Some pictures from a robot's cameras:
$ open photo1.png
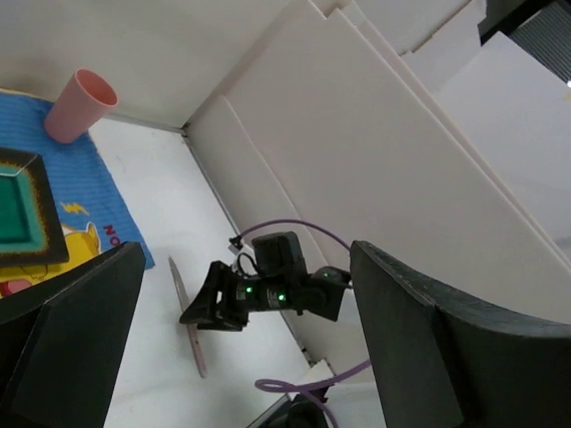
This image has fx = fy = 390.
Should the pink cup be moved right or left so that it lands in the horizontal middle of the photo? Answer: right
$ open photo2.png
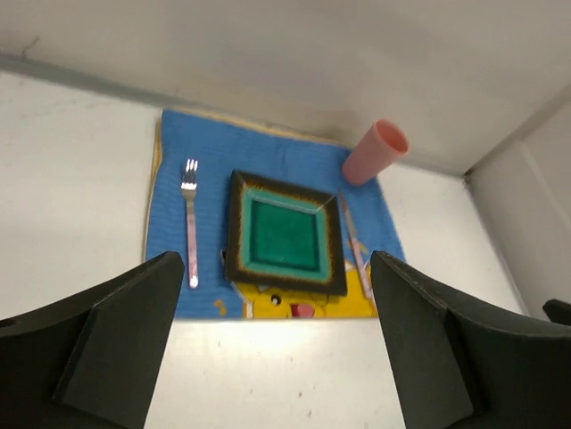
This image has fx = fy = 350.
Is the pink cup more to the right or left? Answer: right
